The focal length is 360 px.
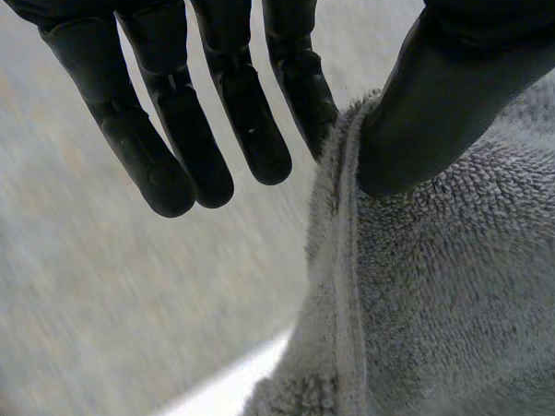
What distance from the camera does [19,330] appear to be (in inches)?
21.66

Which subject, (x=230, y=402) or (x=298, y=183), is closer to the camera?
(x=230, y=402)

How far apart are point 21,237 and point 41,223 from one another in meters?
0.034

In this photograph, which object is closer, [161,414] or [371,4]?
[161,414]

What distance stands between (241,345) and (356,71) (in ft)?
1.905

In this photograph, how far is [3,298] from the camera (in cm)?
54.7

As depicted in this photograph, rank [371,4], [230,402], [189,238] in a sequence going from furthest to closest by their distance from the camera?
1. [371,4]
2. [189,238]
3. [230,402]

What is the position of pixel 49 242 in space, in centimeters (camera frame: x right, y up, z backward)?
(-36.4, -5.4, -56.8)

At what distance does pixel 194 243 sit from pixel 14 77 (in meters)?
0.389

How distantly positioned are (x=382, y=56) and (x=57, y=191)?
2.200 feet

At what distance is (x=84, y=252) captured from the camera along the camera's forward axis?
1.909ft

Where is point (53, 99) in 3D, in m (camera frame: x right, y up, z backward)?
(-0.366, 0.177, -0.582)

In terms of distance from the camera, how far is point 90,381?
0.572m

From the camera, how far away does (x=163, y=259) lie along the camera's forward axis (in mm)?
615

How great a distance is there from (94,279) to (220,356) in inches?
9.86

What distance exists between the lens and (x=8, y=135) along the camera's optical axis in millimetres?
561

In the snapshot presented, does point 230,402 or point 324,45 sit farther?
point 324,45

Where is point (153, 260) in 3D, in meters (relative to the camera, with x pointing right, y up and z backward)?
(-0.210, -0.089, -0.610)

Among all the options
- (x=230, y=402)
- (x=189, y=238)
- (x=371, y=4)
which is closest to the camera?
(x=230, y=402)

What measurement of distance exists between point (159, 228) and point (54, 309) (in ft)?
0.667

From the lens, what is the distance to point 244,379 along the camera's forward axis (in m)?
0.571

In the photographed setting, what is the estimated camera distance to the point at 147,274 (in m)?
0.606

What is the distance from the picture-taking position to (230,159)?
0.658m
